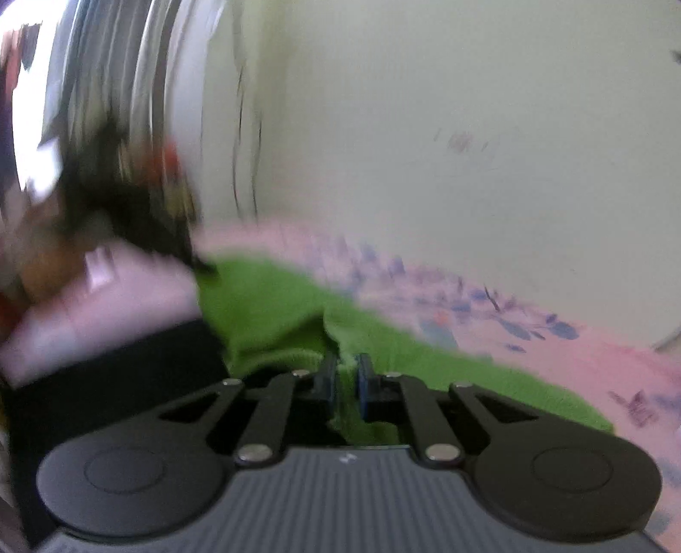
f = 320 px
Query: depth from camera for the surface at 259,25
Result: 631 millimetres
Query: depth from camera for the sheet at 576,353
Result: 301 millimetres
Query: What is the depth value of the surface at 407,18?
Result: 399 millimetres
Query: Checking: how far is the surface at 485,329 from my camera right now?
Result: 358 millimetres
Query: Find the depth of the surface at 502,200.
Result: 399 millimetres
Query: Guess how far the surface at 551,268 is from the lens.
Result: 368 millimetres
Query: Is the surface at 503,324 farther from the camera than the surface at 271,96, or is it the other way around?
Result: the surface at 271,96
Query: How far are the surface at 259,25 and the sheet at 576,353 from each other?
Result: 962 millimetres
